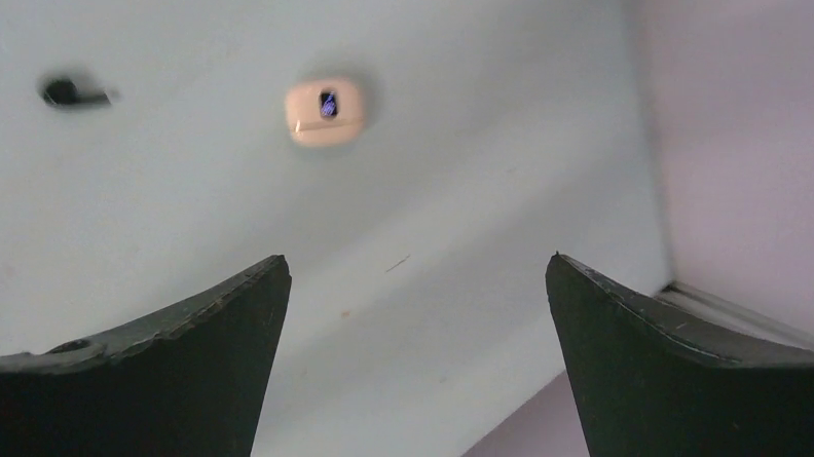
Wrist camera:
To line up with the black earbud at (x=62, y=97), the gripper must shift left.
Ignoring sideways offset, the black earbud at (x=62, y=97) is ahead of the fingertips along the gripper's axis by 5 inches.
